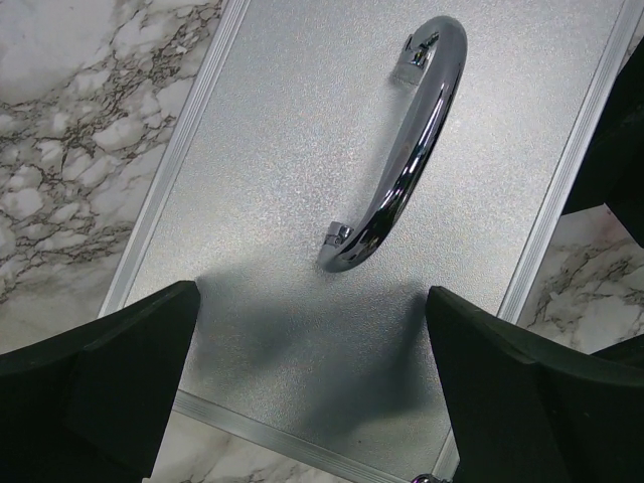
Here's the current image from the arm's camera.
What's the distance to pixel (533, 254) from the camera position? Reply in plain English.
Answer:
The camera's distance to pixel (533, 254) comes out to 15.6 centimeters.
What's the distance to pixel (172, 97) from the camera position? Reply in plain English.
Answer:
The camera's distance to pixel (172, 97) comes out to 31.2 centimeters.
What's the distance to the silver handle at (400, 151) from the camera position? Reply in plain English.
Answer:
The camera's distance to the silver handle at (400, 151) comes out to 11.3 centimeters.
